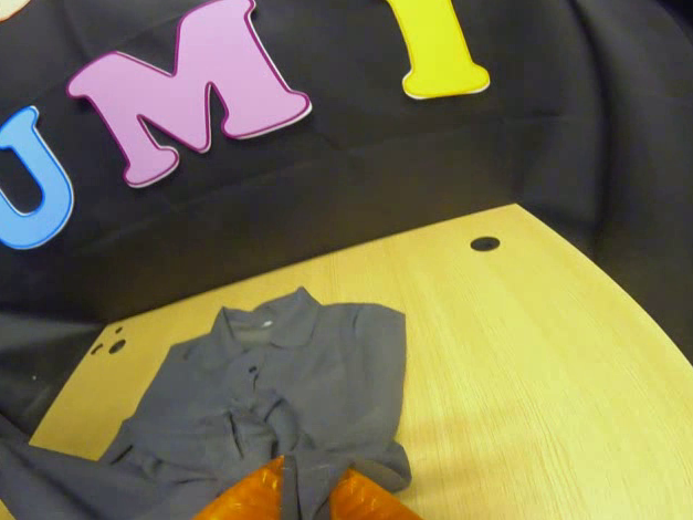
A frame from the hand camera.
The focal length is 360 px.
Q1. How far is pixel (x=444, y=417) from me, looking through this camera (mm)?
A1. I'd say 308mm.

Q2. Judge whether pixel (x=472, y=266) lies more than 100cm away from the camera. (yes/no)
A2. No.

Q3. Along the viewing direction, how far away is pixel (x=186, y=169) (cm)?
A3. 56.2cm or so.

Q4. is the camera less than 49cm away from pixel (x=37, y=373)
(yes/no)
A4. No.

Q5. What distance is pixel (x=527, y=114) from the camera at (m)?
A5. It's about 0.579m away.

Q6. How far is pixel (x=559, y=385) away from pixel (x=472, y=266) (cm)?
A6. Looks like 28.3cm.

